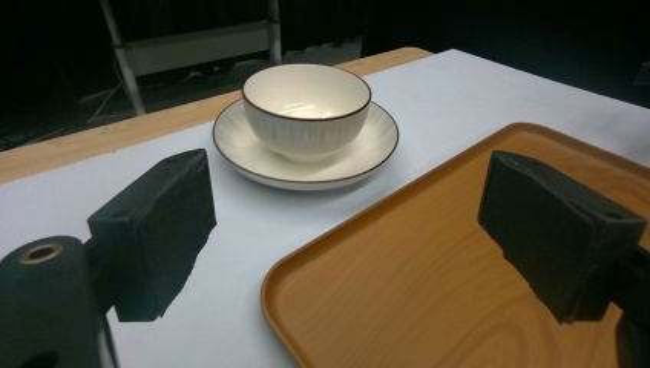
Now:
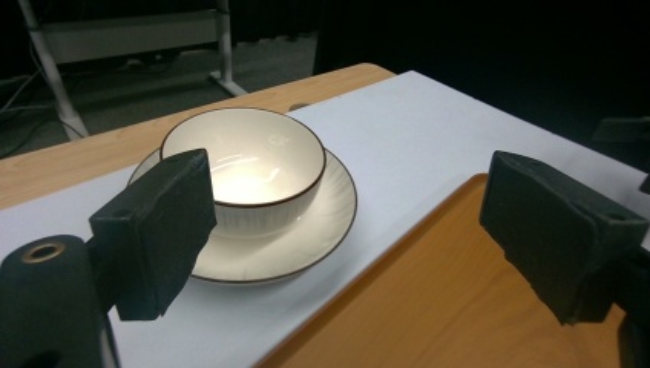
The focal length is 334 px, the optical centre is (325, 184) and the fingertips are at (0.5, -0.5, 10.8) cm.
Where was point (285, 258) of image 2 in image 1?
[339, 172]
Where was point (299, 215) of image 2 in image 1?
[350, 138]
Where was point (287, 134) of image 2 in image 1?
[340, 83]
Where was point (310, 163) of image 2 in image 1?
[359, 102]
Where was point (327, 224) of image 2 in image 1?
[373, 156]
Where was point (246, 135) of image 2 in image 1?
[305, 88]
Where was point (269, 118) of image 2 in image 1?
[325, 72]
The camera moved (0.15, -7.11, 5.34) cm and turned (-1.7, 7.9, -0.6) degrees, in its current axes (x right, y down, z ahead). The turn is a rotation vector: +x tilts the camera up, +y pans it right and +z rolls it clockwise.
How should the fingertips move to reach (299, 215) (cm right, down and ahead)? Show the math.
Same point in image 1: (350, 138)
Lens distortion: small
Without the rotation = (350, 138) rotated by (1.7, -7.9, 0.6) degrees = (304, 128)
Disparity in y = 128 − 215 = -87 px
Pixels from centre = 128 − 184 = -56 px
Depth = (focal length × move down − pixels from centre × move ahead) / disparity = (334 × (-7.11) − (-56) × 5.34) / (-87) = (-2374.74 − (-299.04)) / (-87) = -2075.7 / (-87) = 23.9 cm
Right of the camera = (x − centre x) × depth / focal length = (299 − 325) × 23.9 / 334 = -1.9 cm
Down from the camera = (y − centre y) × depth / focal length = (215 − 184) × 23.9 / 334 = 2.2 cm
Offset = (right, down, depth) − fingertips = (-1.9, 2.2, 23.9) − (0.5, -0.5, 10.8) = (-2.4, 2.7, 13.1) cm
Between the fingers? no
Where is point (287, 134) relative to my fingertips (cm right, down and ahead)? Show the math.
Same point in image 1: (340, 83)
Lens distortion: small
Without the rotation = (340, 83) rotated by (1.7, -7.9, 0.6) degrees = (295, 72)
Disparity in y = 72 − 134 = -62 px
Pixels from centre = 72 − 184 = -112 px
Depth = (focal length × move down − pixels from centre × move ahead) / disparity = (334 × (-7.11) − (-112) × 5.34) / (-62) = (-2374.74 − (-598.08)) / (-62) = -1776.66 / (-62) = 28.7 cm
Right of the camera = (x − centre x) × depth / focal length = (287 − 325) × 28.7 / 334 = -3.3 cm
Down from the camera = (y − centre y) × depth / focal length = (134 − 184) × 28.7 / 334 = -4.3 cm
Offset = (right, down, depth) − fingertips = (-3.3, -4.3, 28.7) − (0.5, -0.5, 10.8) = (-3.8, -3.8, 17.9) cm
Between the fingers? no
